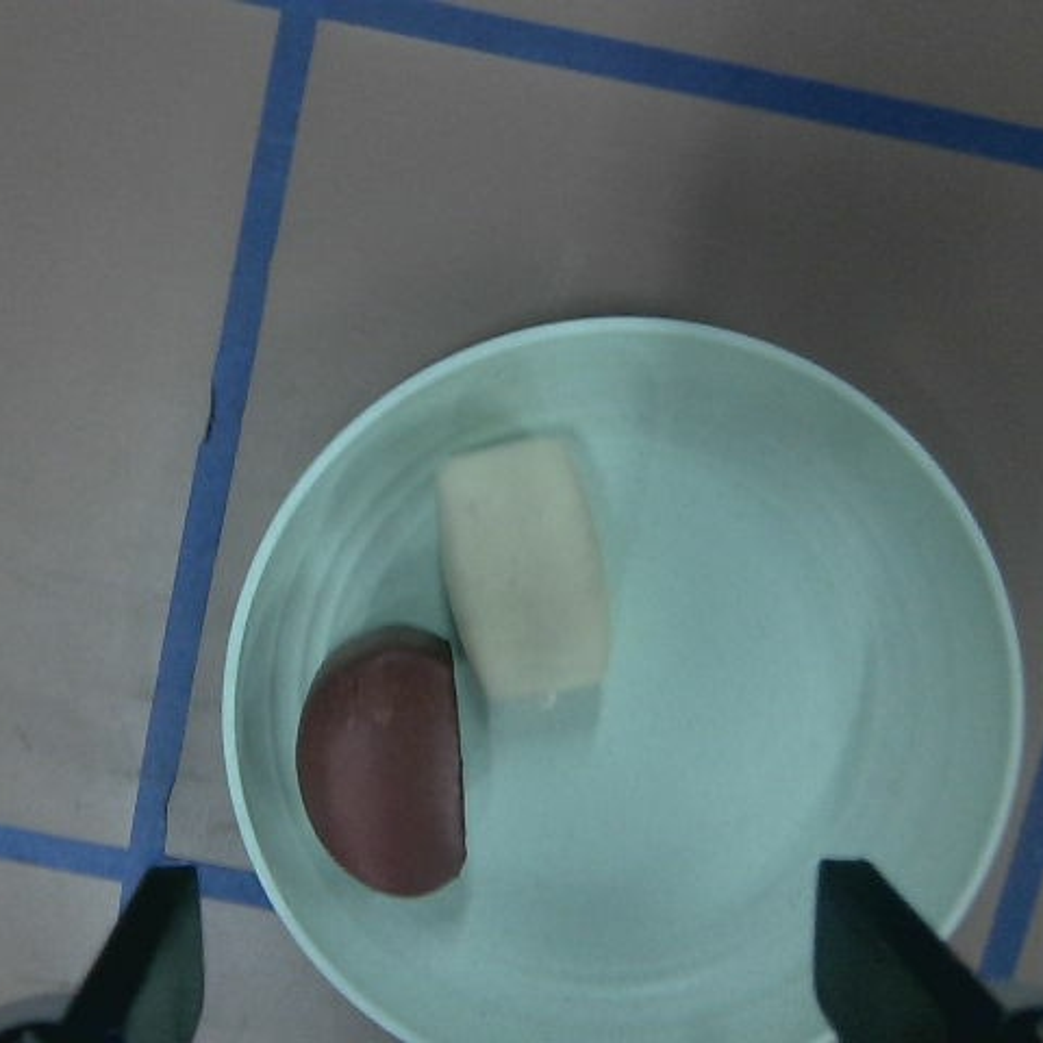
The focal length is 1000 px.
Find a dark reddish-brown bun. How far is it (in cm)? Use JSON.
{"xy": [385, 763], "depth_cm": 23.5}
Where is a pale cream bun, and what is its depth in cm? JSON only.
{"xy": [529, 566], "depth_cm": 26.0}
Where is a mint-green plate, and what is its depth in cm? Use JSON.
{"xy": [763, 718], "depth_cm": 27.2}
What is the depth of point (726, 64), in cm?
25.9
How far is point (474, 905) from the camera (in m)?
0.279
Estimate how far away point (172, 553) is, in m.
0.276
